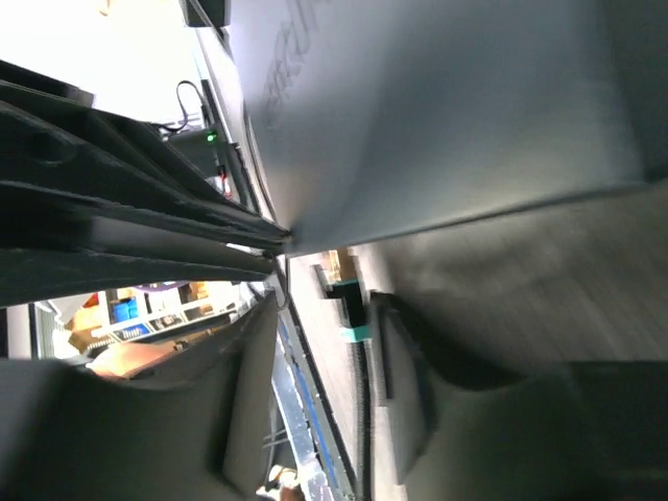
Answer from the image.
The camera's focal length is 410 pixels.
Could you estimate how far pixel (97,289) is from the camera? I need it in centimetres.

12.4 cm

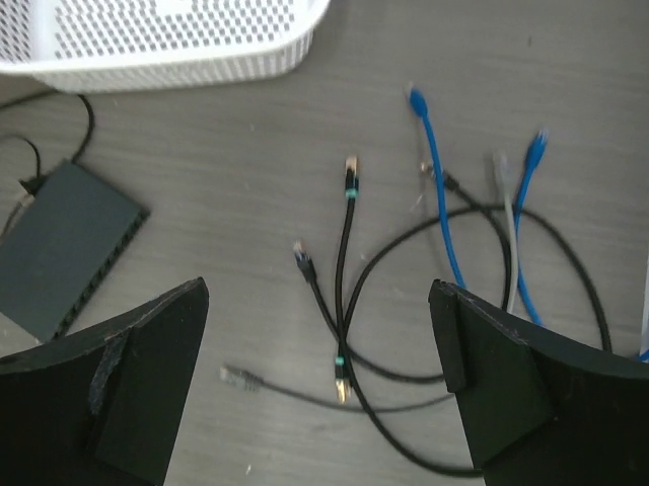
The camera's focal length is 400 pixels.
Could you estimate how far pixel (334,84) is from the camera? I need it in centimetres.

43.4 cm

